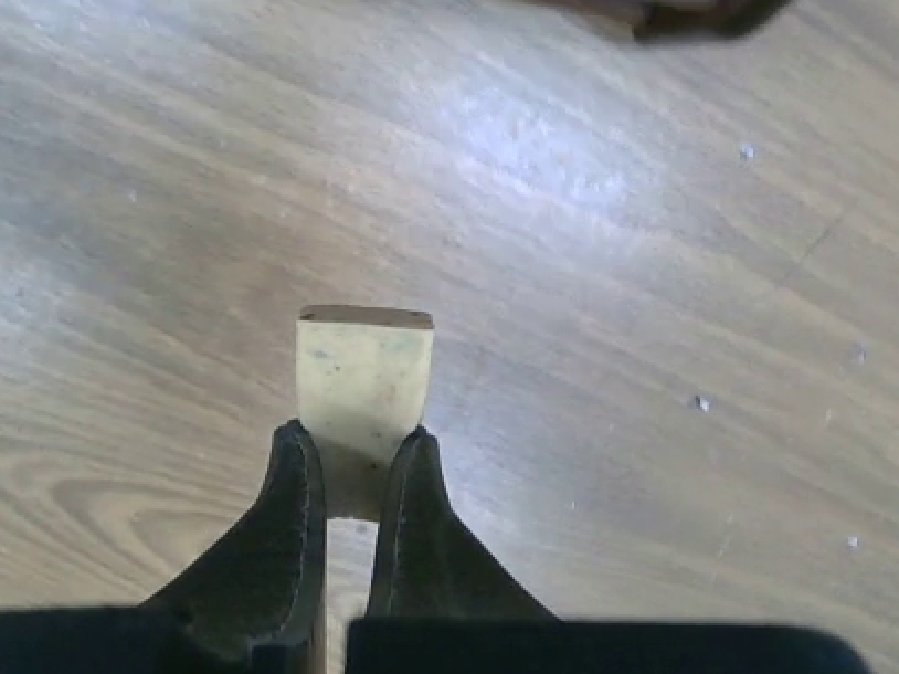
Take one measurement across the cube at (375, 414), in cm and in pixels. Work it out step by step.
Actual size ≈ 2.1 cm
Endpoints: (296, 409), (421, 417)
Size in the image = sqrt((421 - 296)^2 + (417 - 409)^2) = 125 px
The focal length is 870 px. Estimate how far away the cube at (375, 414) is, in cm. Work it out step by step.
Distance = focal length * actual size / size in the image = 870 * 2.1 / 125 = 14.6 cm
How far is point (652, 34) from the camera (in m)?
0.20
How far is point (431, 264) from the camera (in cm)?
22.1
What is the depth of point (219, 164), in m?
0.21
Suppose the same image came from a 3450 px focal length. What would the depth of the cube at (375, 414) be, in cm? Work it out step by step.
Distance = focal length * actual size / size in the image = 3450 * 2.1 / 125 = 58.0 cm
